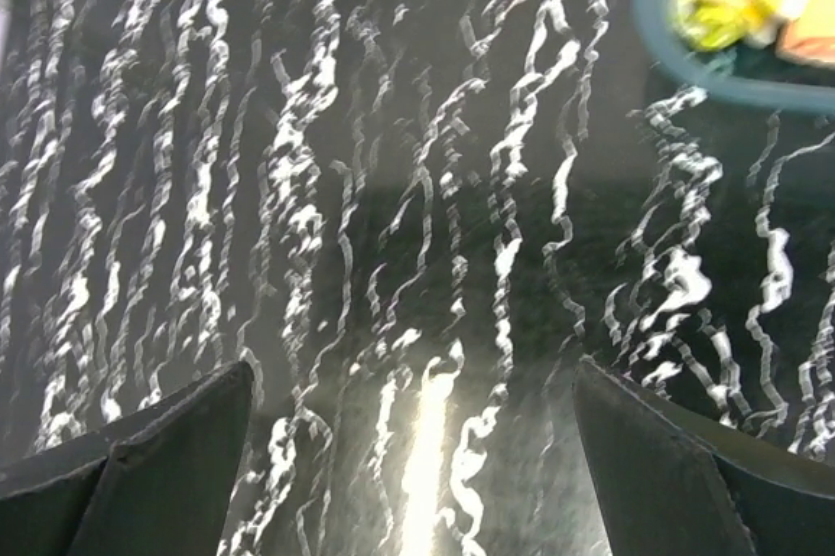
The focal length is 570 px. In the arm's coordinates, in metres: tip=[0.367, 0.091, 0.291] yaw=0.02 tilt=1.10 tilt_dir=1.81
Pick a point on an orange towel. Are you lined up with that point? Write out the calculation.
Orange towel: pixel (834, 33)
Going straight down, the gripper lands at: (572, 393)
Gap right in the picture ~ 0.167 m
Gap up in the picture ~ 0.198 m
Picture right, in the arm's axes = (cos(yaw), sin(yaw)) = (cos(0.02), sin(0.02)) = (1.000, 0.020)
Picture up, in the arm's axes = (-sin(yaw), cos(yaw)) = (-0.020, 1.000)
Move = gap right * picture right + gap up * picture up = 0.167 * (1.000, 0.020) + 0.198 * (-0.020, 1.000) = (0.163, 0.201) m
New position = tip + move = (0.367, 0.091) + (0.163, 0.201) = (0.530, 0.292) m
Length of the move = sqrt(0.163**2 + 0.201**2) = 0.259 m
Lined up (within 0.02 m)? 0.259 >= 0.02, so no
